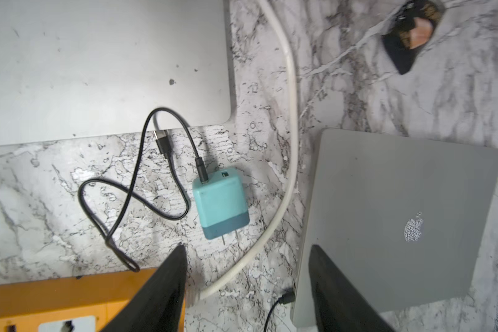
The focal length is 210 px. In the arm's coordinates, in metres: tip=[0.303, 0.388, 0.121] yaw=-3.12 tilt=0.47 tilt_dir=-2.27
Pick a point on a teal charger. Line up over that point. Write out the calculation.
Teal charger: at (223, 210)
Where the gripper would land: (220, 196)
Gap right in the picture: about 0.003 m
Gap up in the picture: about -0.012 m
Picture right, in the arm's axes = (cos(yaw), sin(yaw)) = (cos(-3.12), sin(-3.12)) = (-1.000, -0.022)
Picture up, in the arm's axes = (-sin(yaw), cos(yaw)) = (0.022, -1.000)
Move = gap right * picture right + gap up * picture up = 0.003 * (-1.000, -0.022) + (-0.012) * (0.022, -1.000) = (-0.003, 0.012) m
Target = tip + move = (0.303, 0.388) + (-0.003, 0.012) = (0.300, 0.400) m
Length of the move = sqrt((-0.003)^2 + 0.012^2) = 0.012 m
Lined up before the move (within 0.02 m)? 0.012 < 0.02, so yes
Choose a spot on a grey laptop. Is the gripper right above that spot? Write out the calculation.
Grey laptop: at (395, 219)
Where the gripper would land: (220, 196)
Gap right in the picture: about 0.221 m
Gap up in the picture: about -0.057 m
Picture right, in the arm's axes = (cos(yaw), sin(yaw)) = (cos(-3.12), sin(-3.12)) = (-1.000, -0.022)
Picture up, in the arm's axes = (-sin(yaw), cos(yaw)) = (0.022, -1.000)
Move = gap right * picture right + gap up * picture up = 0.221 * (-1.000, -0.022) + (-0.057) * (0.022, -1.000) = (-0.222, 0.052) m
Target = tip + move = (0.303, 0.388) + (-0.222, 0.052) = (0.081, 0.440) m
Length of the move = sqrt((-0.222)^2 + 0.052^2) = 0.228 m
Lined up (within 0.02 m)? 0.228 >= 0.02, so no
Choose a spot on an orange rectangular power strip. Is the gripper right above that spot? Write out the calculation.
Orange rectangular power strip: at (5, 308)
Where the gripper would land: (220, 196)
Gap right in the picture: about -0.148 m
Gap up in the picture: about -0.063 m
Picture right, in the arm's axes = (cos(yaw), sin(yaw)) = (cos(-3.12), sin(-3.12)) = (-1.000, -0.022)
Picture up, in the arm's axes = (-sin(yaw), cos(yaw)) = (0.022, -1.000)
Move = gap right * picture right + gap up * picture up = -0.148 * (-1.000, -0.022) + (-0.063) * (0.022, -1.000) = (0.147, 0.066) m
Target = tip + move = (0.303, 0.388) + (0.147, 0.066) = (0.450, 0.454) m
Length of the move = sqrt(0.147^2 + 0.066^2) = 0.161 m
Lined up (within 0.02 m)? 0.161 >= 0.02, so no
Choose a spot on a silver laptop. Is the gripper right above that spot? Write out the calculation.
Silver laptop: at (91, 43)
Where the gripper would land: (220, 196)
Gap right in the picture: about -0.087 m
Gap up in the picture: about 0.108 m
Picture right, in the arm's axes = (cos(yaw), sin(yaw)) = (cos(-3.12), sin(-3.12)) = (-1.000, -0.022)
Picture up, in the arm's axes = (-sin(yaw), cos(yaw)) = (0.022, -1.000)
Move = gap right * picture right + gap up * picture up = -0.087 * (-1.000, -0.022) + 0.108 * (0.022, -1.000) = (0.089, -0.106) m
Target = tip + move = (0.303, 0.388) + (0.089, -0.106) = (0.392, 0.282) m
Length of the move = sqrt(0.089^2 + (-0.106)^2) = 0.138 m
Lined up (within 0.02 m)? 0.138 >= 0.02, so no
